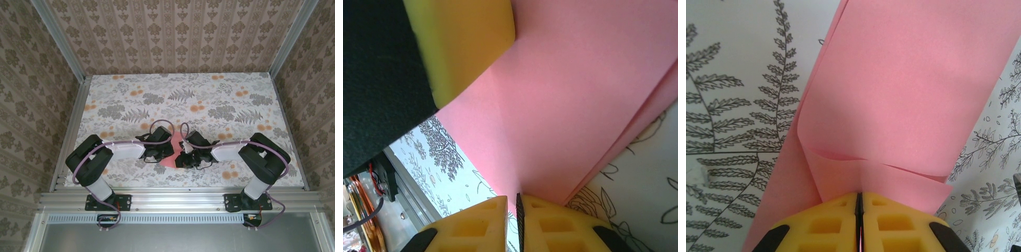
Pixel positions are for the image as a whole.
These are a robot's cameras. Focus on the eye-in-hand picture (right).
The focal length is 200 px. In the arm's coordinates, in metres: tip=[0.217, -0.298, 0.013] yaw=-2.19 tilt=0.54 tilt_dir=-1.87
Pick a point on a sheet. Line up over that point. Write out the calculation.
Sheet: at (906, 89)
Going straight down, the gripper lands at: (858, 200)
Gap right in the image ≈ 0.025 m
Gap up in the image ≈ 0.049 m
Image right, in the arm's axes = (cos(yaw), sin(yaw)) = (cos(-2.19), sin(-2.19)) = (-0.580, -0.814)
Image up, in the arm's axes = (-sin(yaw), cos(yaw)) = (0.814, -0.580)
Move = gap right × image right + gap up × image up = 0.025 × (-0.580, -0.814) + 0.049 × (0.814, -0.580) = (0.025, -0.049) m
Target = tip + move = (0.217, -0.298) + (0.025, -0.049) = (0.242, -0.347) m
Distance to move = √(0.025² + (-0.049)²) = 0.055 m
Lined up to begin with (within 0.02 m)? 0.055 ≥ 0.02, so no
